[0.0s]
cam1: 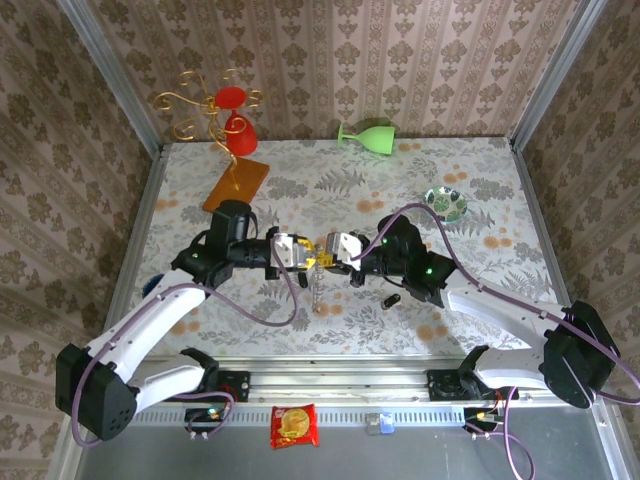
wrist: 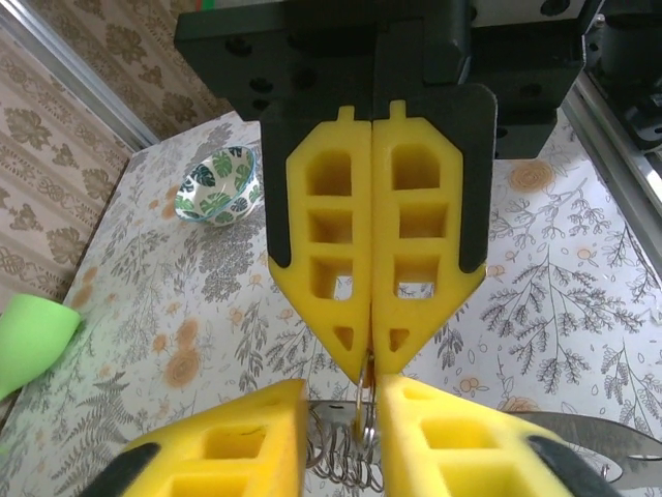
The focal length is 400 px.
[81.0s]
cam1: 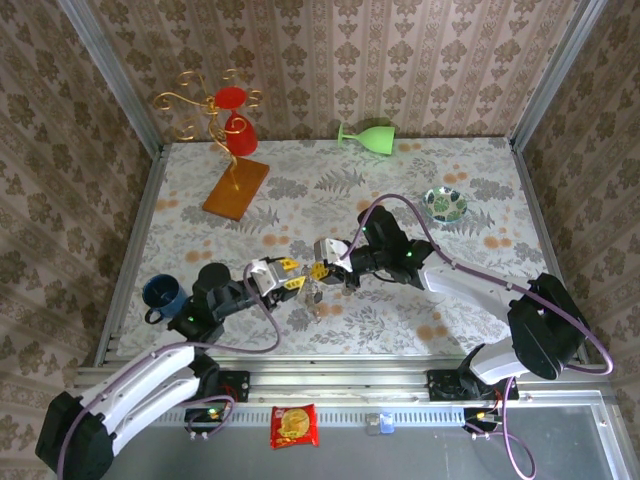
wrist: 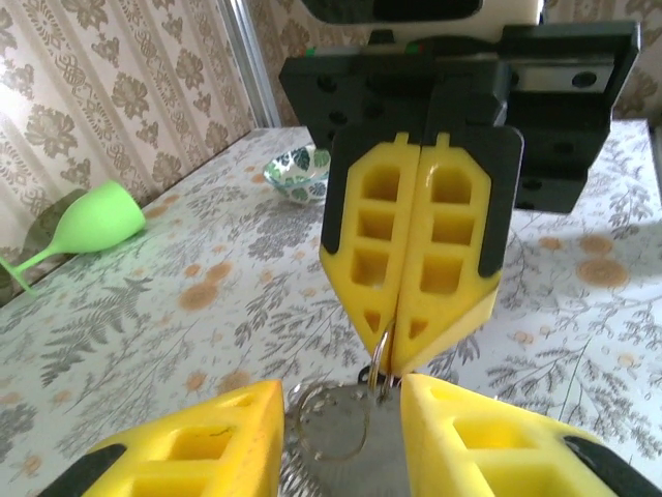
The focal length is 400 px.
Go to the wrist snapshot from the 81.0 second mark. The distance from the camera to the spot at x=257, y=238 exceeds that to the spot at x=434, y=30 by 15.7 in.
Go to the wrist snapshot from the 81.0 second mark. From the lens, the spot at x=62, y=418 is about 13.7 in away.
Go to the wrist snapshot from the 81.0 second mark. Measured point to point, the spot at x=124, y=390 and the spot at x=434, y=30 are 14.8 in apart.
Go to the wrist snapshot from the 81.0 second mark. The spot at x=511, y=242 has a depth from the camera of 16.3 in.
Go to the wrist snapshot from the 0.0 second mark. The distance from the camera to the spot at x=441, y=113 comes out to 3.4 in.
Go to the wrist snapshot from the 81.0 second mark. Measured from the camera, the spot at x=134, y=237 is 23.4 in away.
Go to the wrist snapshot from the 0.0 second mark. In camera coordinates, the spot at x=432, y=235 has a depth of 3.9 in.
